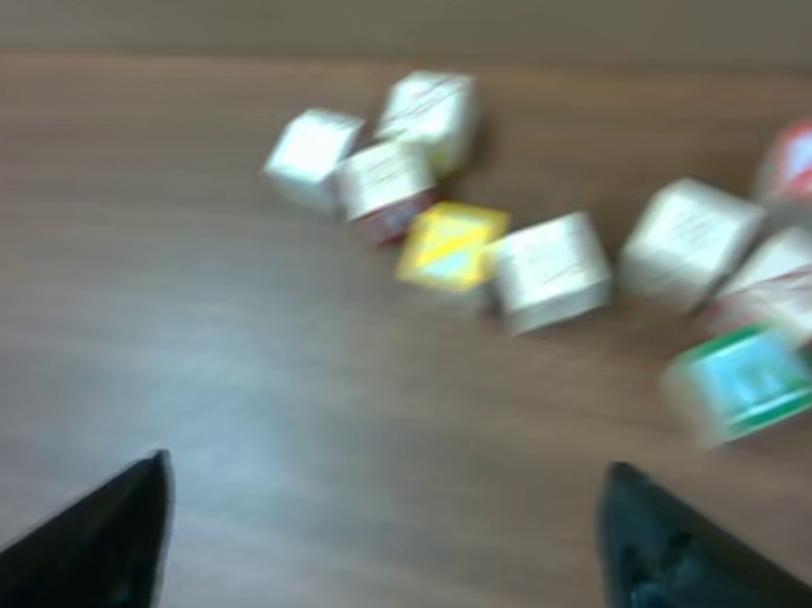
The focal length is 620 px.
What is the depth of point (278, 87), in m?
0.334
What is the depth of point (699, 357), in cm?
20.3
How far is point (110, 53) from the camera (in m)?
0.380
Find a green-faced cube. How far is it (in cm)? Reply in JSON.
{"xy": [741, 382], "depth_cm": 19.6}
